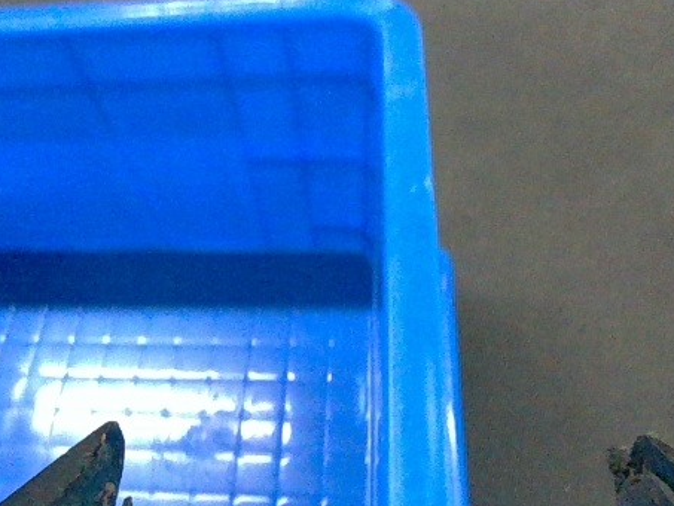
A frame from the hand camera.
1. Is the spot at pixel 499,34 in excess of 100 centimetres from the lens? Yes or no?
No
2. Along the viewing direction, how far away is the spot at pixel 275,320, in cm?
33.8 centimetres
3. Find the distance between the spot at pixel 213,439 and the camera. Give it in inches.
11.8 inches
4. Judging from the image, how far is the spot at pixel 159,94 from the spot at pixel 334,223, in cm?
11.9 centimetres
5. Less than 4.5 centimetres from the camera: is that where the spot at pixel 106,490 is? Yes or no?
No
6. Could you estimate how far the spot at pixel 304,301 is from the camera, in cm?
34.4 centimetres
